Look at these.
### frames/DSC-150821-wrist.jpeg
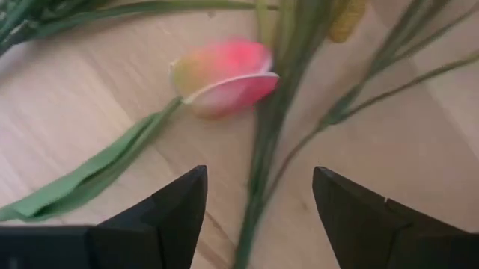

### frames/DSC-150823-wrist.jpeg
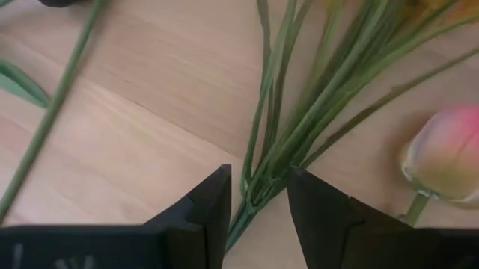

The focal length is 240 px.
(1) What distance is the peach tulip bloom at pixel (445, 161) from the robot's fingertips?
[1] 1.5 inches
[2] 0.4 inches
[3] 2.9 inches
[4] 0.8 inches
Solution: 3
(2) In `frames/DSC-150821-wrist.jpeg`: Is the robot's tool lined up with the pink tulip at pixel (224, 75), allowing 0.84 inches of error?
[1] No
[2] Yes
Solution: 1
